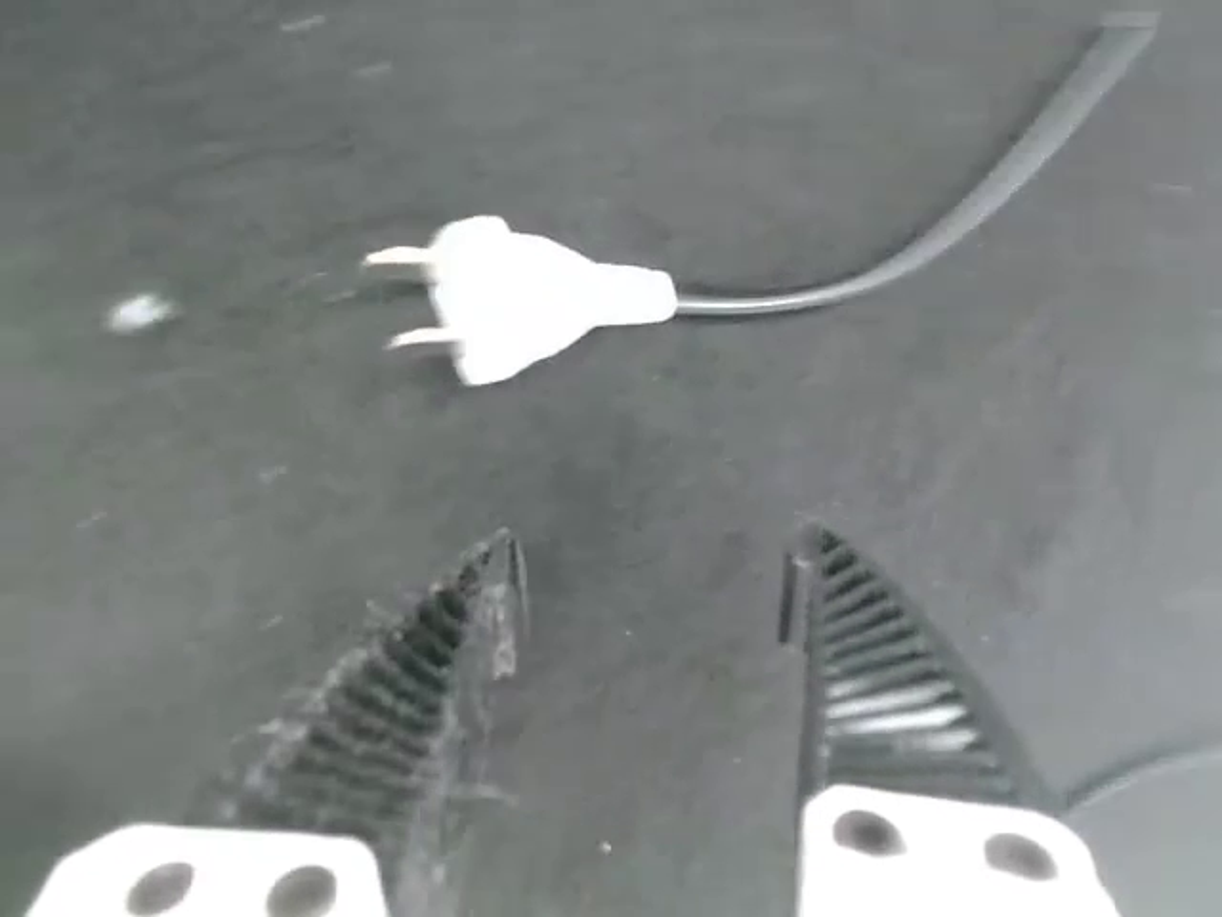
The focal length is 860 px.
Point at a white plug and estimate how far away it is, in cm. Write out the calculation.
Position in the image: (516, 297)
Edge pixels: (495, 219), (545, 357)
Span in pixels = √((545 - 495)² + (357 - 219)²) = 147 px
Real span ≈ 2.6 cm
Distance from the camera = focal length · real span / span in pixels = 860 · 2.6 / 147 = 15.2 cm
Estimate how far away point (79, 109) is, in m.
0.114
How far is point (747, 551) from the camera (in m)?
0.201
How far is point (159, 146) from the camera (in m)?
0.120
